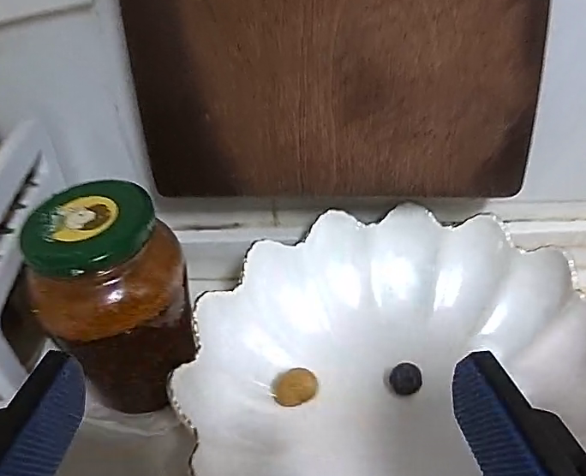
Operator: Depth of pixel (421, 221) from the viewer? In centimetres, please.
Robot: 39.8 centimetres
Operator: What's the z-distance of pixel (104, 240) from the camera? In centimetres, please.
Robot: 26.9 centimetres
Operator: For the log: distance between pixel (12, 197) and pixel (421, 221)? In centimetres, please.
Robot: 29.5 centimetres
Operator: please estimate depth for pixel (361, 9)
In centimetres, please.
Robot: 28.9 centimetres
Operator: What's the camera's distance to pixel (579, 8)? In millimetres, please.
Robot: 301 millimetres
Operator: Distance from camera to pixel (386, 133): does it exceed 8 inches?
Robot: yes
